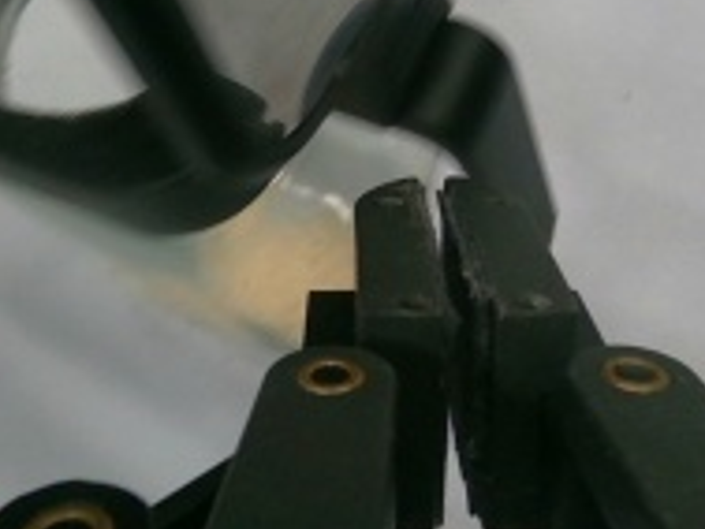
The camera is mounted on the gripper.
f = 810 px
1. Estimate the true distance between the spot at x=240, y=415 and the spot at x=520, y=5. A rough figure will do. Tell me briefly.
Roughly 118 millimetres.
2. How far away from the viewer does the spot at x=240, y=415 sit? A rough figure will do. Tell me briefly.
The depth is 175 millimetres.
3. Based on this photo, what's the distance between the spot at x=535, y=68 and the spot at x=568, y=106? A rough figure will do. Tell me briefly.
It's about 13 millimetres.
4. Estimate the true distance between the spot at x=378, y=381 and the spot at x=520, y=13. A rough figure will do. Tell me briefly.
My estimate is 149 millimetres.
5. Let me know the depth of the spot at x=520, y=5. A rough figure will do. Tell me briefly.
It's roughly 197 millimetres from the lens.
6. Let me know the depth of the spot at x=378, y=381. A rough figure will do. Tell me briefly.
The camera is 71 millimetres from the spot at x=378, y=381.
